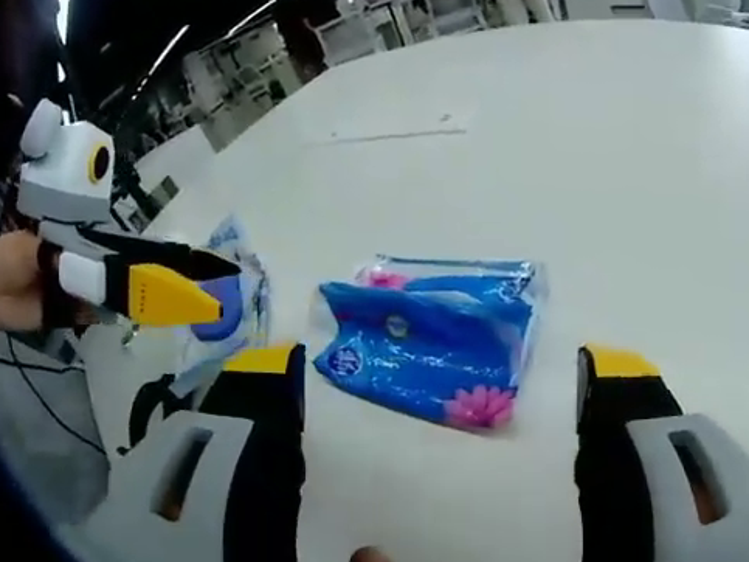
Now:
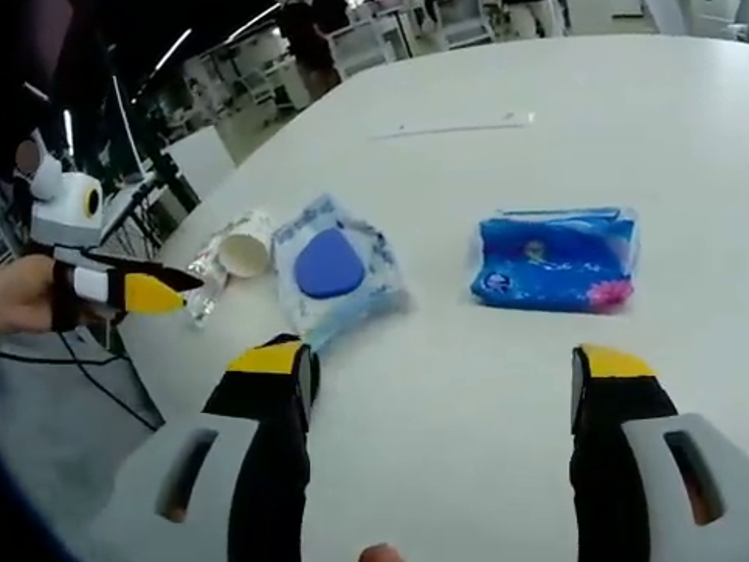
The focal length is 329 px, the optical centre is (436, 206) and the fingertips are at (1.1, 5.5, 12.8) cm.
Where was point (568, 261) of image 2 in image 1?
[439, 346]
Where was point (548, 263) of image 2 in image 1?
[411, 346]
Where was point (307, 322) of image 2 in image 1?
[185, 366]
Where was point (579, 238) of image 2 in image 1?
[454, 319]
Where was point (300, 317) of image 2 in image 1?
[181, 359]
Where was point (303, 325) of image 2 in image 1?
[181, 368]
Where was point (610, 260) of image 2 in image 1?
[497, 351]
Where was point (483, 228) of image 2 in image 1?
[325, 294]
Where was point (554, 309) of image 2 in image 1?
[409, 413]
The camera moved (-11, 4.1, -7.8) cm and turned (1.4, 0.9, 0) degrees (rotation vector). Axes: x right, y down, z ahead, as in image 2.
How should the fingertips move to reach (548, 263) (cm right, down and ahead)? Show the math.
In image 1: (411, 346)
Lens distortion: small
With the camera's turn undone = (411, 346) rotated by (-1.4, -0.9, 0) degrees = (405, 356)
Shift in x = 405 - 548 = -143 px
Pixels from centre = 405 - 436 = -31 px
Depth = (focal length · move right - pixels from centre · move ahead) / shift = (329 · (-11) - (-31) · (-7.8)) / (-143) = (-3619 - 241.8) / (-143) = -3860.8 / (-143) = 27.0 cm
Right of the camera ≈ 9.7 cm
Down from the camera ≈ 4.9 cm
From the fingertips = (right, down, depth) - fingertips = (9.7, 4.9, 27.0) - (1.1, 5.5, 12.8) = (8.6, -0.6, 14.2) cm
Would the fingertips close on that exact spot? no
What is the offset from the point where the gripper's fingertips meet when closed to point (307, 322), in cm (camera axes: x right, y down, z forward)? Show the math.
In image 1: (185, 366)
Lens distortion: too large to triangulate
Estimated depth ≈ 27.7 cm
Right of the camera ≈ -12.0 cm
Down from the camera ≈ 10.8 cm
From the fingertips = (right, down, depth) - fingertips = (-12.0, 10.8, 27.7) - (1.1, 5.5, 12.8) = (-13.1, 5.3, 14.9) cm
Would the fingertips close on that exact spot? no
